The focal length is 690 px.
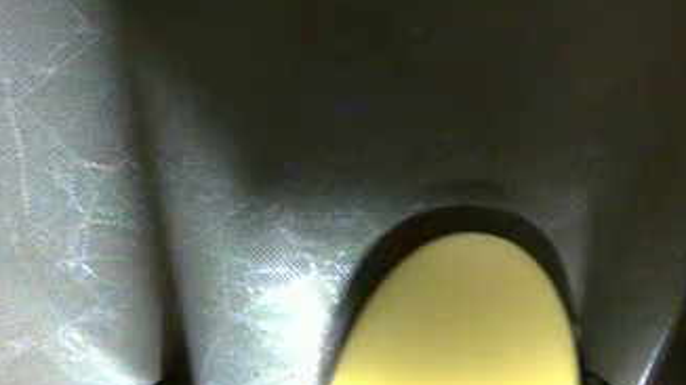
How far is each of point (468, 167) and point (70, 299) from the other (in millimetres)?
53

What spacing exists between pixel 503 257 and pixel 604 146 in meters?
0.018

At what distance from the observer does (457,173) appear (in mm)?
79

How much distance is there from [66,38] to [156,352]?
43mm

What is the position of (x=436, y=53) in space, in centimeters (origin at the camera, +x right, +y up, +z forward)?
(1.0, 1.5, 7.3)

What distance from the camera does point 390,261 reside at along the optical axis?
85 mm

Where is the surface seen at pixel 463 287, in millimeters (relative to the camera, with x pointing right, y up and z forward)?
(15, -12, 84)

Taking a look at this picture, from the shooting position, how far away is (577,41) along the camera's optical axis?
7.2cm

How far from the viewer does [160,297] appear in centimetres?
8.8

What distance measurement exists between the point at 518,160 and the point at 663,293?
0.028 m

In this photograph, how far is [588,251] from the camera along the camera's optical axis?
84mm

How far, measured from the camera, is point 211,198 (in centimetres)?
8.1

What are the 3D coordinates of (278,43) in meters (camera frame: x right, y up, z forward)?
(-0.007, 0.016, 0.073)

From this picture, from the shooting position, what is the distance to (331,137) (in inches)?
3.06

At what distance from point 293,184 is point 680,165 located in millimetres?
45

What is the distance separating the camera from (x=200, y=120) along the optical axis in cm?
7.7

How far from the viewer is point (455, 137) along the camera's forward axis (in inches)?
3.05
